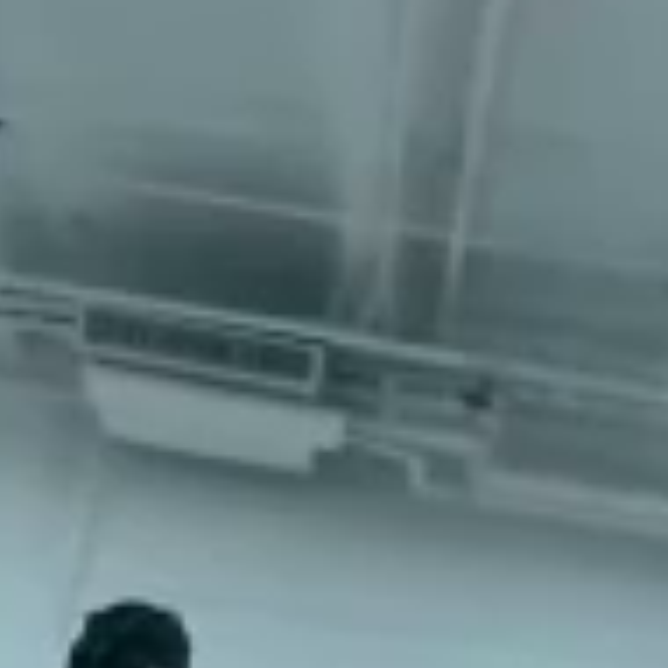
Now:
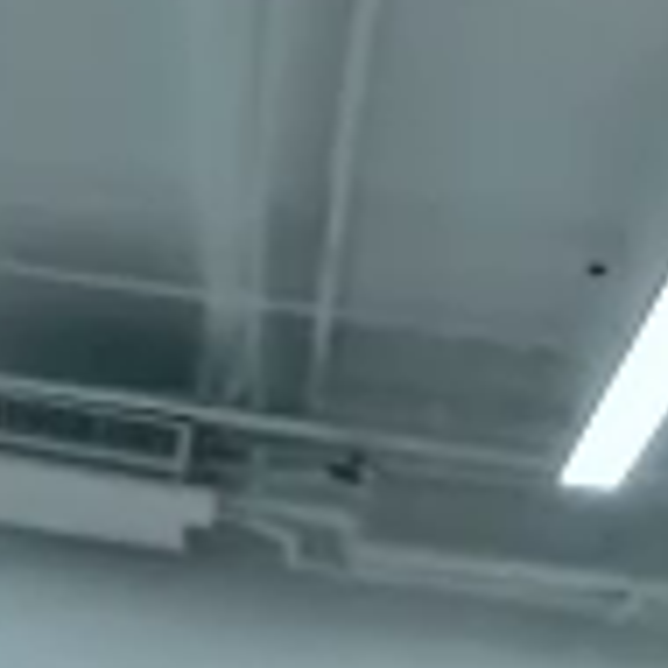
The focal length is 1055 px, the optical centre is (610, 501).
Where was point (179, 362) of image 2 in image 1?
[313, 286]
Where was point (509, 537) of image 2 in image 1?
[636, 470]
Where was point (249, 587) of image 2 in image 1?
[376, 511]
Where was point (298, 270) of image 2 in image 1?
[434, 196]
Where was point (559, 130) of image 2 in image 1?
out of view
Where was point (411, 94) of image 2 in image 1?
[551, 20]
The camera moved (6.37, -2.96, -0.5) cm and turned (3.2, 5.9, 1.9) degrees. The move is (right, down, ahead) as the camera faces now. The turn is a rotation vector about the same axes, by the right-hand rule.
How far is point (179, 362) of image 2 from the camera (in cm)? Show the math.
Match in image 1: (313, 286)
Lens distortion: too large to triangulate
Estimated depth ≈ 366.2 cm
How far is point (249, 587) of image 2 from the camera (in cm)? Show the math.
Match in image 1: (376, 511)
Lens distortion: too large to triangulate
Estimated depth ≈ 378.5 cm
